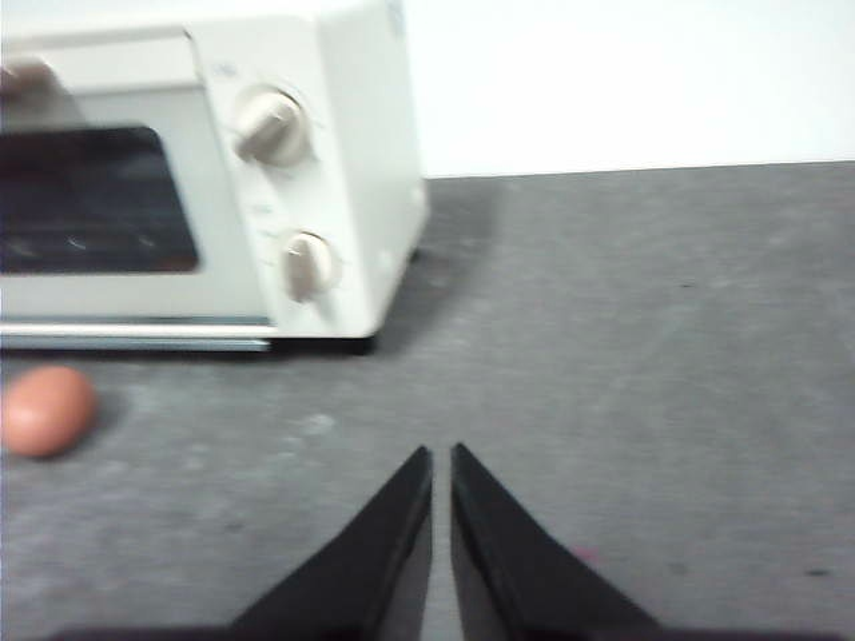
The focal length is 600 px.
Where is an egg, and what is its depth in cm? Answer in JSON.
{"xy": [47, 413], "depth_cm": 32.3}
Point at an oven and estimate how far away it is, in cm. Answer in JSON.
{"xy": [215, 175], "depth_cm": 32.6}
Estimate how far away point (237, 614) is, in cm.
24.3
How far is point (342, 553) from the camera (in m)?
0.080
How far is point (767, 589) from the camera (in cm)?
23.4
